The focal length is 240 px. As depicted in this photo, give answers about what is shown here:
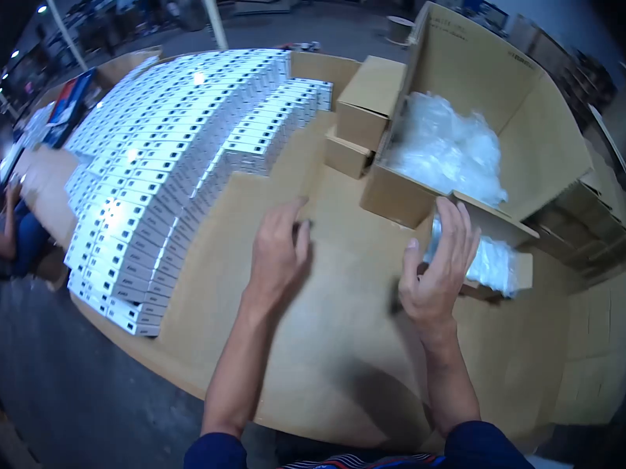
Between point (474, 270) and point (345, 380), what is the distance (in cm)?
30.4

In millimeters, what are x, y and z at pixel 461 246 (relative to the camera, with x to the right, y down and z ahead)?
(177, 14, 247)

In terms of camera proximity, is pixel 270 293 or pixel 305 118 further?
pixel 305 118

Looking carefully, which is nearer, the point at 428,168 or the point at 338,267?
the point at 428,168

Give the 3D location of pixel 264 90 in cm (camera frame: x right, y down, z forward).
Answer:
(-10.9, -34.1, 48.6)

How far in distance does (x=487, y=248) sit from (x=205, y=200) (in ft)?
1.902

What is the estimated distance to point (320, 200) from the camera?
505 mm

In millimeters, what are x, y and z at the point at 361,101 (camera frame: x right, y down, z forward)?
(86, -230, 368)

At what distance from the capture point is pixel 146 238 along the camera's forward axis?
32.6 centimetres

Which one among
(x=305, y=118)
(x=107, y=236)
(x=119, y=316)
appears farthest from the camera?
(x=305, y=118)

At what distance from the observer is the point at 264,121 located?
483 millimetres

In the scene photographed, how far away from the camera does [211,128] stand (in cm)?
39.6

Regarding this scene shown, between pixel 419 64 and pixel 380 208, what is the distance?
1.134 ft

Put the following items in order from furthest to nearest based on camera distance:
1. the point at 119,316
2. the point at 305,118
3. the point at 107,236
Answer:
the point at 305,118 → the point at 119,316 → the point at 107,236

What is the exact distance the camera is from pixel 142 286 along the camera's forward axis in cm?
33.4

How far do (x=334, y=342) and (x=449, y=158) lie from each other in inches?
16.40

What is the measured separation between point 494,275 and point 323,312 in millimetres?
338

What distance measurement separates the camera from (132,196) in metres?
0.316

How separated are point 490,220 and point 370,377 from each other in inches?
13.59

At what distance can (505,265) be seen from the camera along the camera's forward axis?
359 mm

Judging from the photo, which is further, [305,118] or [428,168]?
[305,118]

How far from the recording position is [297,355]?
0.392m

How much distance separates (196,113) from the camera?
1.248 feet
